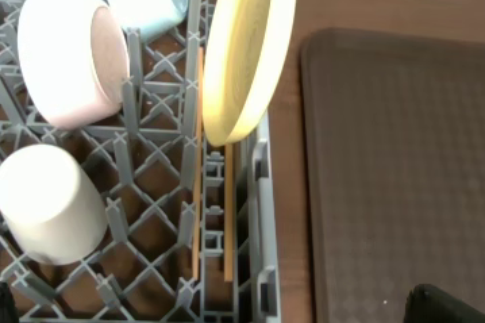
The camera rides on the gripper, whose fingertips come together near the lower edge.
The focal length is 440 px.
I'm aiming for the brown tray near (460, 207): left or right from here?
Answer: Right.
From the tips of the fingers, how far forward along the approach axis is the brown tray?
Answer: About 294 mm.
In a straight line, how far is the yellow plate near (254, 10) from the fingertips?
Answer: About 338 mm.
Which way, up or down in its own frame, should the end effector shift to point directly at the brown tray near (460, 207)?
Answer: Down.
